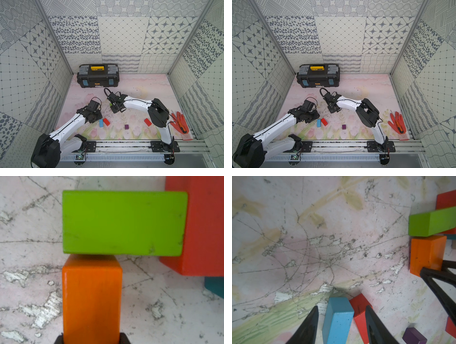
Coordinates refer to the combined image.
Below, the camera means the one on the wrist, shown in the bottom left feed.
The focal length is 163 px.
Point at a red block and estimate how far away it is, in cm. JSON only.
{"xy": [214, 205], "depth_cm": 7.7}
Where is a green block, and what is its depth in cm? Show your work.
Position in the image: (122, 222)
Edge pixels: (62, 223), (186, 223)
Apparent span = 186 − 62 = 124 px
Physical span ≈ 6.0 cm
Distance from the camera = focal length × physical span ÷ apparent span = 163 × 6.0 ÷ 124 = 7.9 cm
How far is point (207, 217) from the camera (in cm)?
7.8
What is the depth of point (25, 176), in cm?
10.6
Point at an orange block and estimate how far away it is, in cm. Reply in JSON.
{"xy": [92, 300], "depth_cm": 8.2}
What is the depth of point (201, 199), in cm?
7.7
